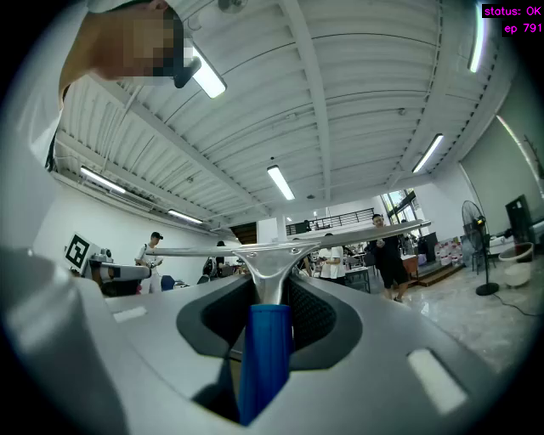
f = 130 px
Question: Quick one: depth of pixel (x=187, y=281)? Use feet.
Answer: Estimated at 13.7 ft.

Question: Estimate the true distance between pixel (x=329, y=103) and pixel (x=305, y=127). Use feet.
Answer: Roughly 1.5 ft in a straight line.

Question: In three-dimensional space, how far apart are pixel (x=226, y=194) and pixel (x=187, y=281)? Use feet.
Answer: That's roughly 12.9 ft.

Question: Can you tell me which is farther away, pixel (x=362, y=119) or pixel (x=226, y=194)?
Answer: The farther one is pixel (x=226, y=194).

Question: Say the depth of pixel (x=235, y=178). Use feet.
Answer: Roughly 8.7 ft.

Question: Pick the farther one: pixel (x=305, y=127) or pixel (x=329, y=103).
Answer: Probably pixel (x=305, y=127).

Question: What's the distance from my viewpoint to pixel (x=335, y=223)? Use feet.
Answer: It's 21.6 ft away.

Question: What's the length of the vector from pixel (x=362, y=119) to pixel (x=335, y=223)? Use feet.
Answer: approx 19.5 ft

